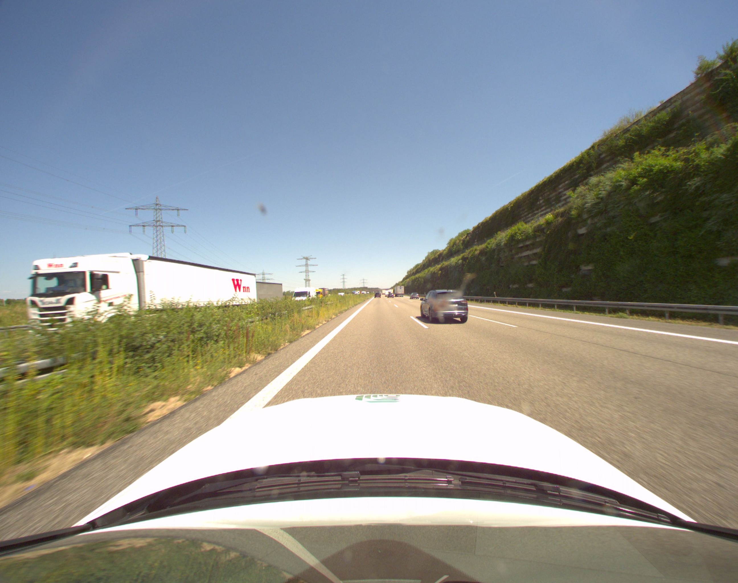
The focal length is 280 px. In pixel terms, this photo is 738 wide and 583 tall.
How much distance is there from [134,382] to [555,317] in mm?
17604

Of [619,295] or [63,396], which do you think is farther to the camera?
[619,295]

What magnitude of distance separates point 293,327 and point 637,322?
14.7m

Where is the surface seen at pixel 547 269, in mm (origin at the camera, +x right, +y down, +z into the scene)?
(16775, -1919, 26679)

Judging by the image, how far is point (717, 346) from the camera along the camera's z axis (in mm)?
7065

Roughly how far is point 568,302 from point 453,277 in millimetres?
43395

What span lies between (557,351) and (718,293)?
13.2m

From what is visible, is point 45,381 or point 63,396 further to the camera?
point 45,381

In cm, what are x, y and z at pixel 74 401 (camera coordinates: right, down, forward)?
(-340, 125, 313)

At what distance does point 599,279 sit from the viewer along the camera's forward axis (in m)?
19.6

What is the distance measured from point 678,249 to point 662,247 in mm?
618

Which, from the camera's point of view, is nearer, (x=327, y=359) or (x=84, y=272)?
(x=327, y=359)

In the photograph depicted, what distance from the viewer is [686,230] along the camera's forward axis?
14818 mm

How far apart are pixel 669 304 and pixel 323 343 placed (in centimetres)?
1899

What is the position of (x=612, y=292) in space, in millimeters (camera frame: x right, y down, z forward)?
(16291, 149, 18848)

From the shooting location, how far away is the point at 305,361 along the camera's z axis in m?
6.16

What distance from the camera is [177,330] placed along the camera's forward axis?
5827 millimetres

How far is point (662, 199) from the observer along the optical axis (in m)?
16.6

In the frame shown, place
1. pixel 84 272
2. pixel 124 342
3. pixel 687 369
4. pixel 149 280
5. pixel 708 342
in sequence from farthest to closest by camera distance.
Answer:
pixel 149 280
pixel 84 272
pixel 708 342
pixel 687 369
pixel 124 342

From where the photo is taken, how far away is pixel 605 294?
64.5 ft

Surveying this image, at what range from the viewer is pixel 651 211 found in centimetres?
1701

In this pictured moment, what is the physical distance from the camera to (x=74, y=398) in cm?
306

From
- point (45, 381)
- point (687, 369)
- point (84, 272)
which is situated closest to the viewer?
point (45, 381)
